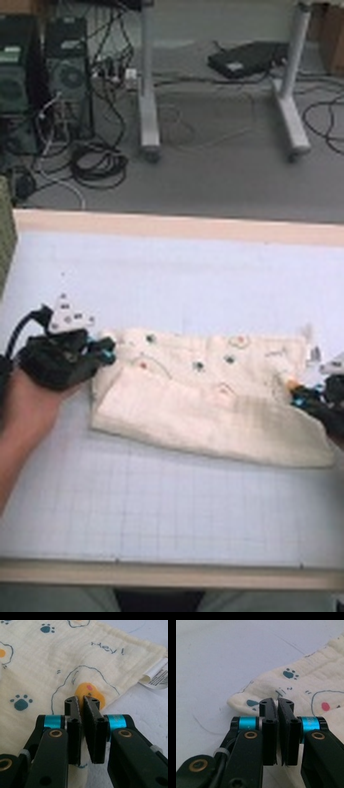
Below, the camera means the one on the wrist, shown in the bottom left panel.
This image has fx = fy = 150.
Is it more than 10 in from the camera to the cloth at (x=39, y=662)?
Answer: No
Is it more than 2.1 in from the camera to the spot at pixel (x=44, y=722)?
Answer: Yes
Which is closer to where the photo was taken from, the white care label at (x=162, y=673) or the spot at pixel (x=75, y=706)? Answer in a sentence.
Answer: The spot at pixel (x=75, y=706) sits closer.
I'd like to know which is nearer the camera: the spot at pixel (x=149, y=675) or the spot at pixel (x=145, y=742). Answer in a sentence.
Answer: The spot at pixel (x=145, y=742) is nearer the lens.
How far would I have to move to get from the cloth at (x=39, y=662) to the spot at pixel (x=75, y=706) in a straight line? Report lengths in inches. Answer in a sentence.
Answer: My estimate is 2.8 in.
What's the distance between the spot at pixel (x=149, y=675) and the white care label at (x=162, y=673)? Report lengths in inches. Tell me briefly.
Answer: About 0.6 in.
